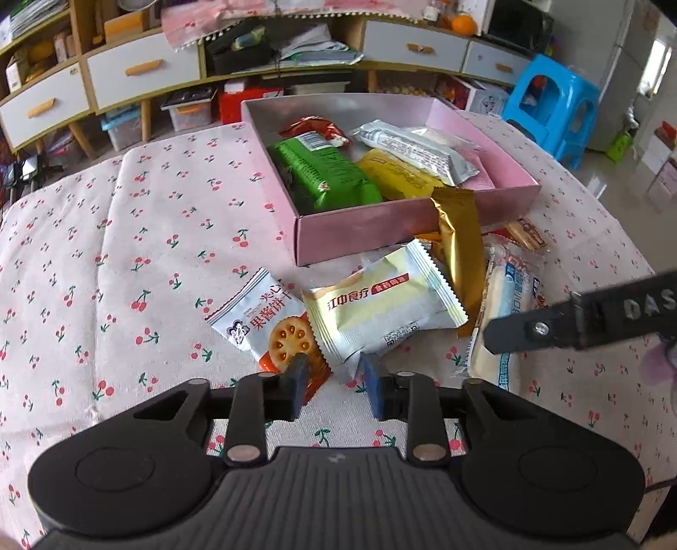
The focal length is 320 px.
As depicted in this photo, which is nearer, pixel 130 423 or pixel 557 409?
pixel 130 423

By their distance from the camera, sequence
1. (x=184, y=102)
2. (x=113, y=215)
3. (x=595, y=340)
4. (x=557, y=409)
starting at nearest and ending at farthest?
(x=595, y=340)
(x=557, y=409)
(x=113, y=215)
(x=184, y=102)

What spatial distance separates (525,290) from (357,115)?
26.6 centimetres

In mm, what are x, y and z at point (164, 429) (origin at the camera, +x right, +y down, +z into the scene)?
(-41, 34, 63)

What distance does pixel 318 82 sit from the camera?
93.1 centimetres

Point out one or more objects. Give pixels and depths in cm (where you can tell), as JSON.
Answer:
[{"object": "long clear blue-and-white packet", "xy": [505, 309]}, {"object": "blue stool", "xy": [549, 106]}, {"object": "biscuit packet", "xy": [264, 324], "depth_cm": 17.5}, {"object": "pink box", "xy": [380, 231], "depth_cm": 21.1}, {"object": "pale yellow-and-white packet", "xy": [380, 311], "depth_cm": 17.3}]

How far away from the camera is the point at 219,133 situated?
308 millimetres

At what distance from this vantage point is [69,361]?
0.150m

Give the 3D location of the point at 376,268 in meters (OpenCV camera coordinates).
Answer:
(0.025, -0.012, 0.192)

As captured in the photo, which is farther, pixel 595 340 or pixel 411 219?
pixel 411 219

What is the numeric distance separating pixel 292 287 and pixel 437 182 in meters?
0.158

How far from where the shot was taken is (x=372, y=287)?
18.3cm

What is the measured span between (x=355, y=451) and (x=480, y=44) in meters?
1.454

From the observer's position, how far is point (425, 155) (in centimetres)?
25.4

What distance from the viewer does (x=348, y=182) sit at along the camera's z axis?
199 mm

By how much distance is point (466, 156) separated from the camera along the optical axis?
28.1cm

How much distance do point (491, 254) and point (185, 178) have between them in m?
0.269

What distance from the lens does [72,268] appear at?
7.52 inches
